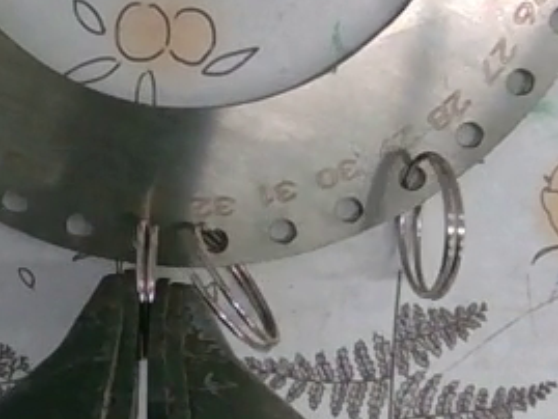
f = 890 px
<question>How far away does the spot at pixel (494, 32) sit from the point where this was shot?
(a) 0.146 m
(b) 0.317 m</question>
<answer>(a)</answer>
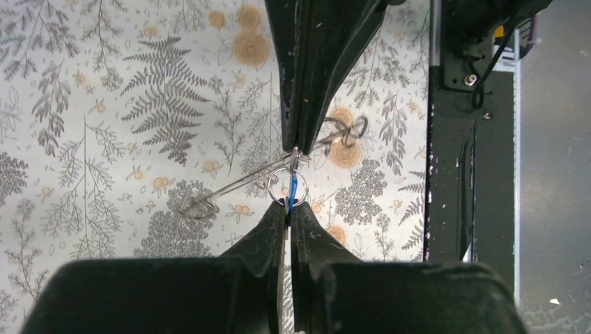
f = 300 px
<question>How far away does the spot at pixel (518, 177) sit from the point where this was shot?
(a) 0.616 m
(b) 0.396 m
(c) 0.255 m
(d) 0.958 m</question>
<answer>(b)</answer>
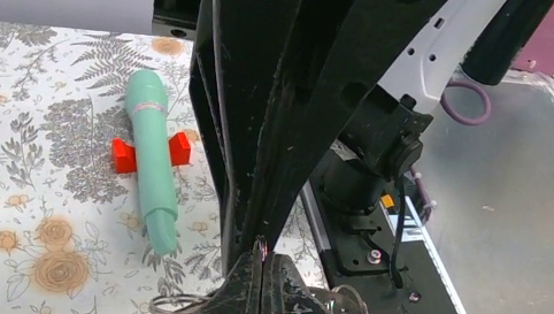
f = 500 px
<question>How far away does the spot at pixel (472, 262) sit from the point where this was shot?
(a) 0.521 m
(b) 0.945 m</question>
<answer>(a)</answer>
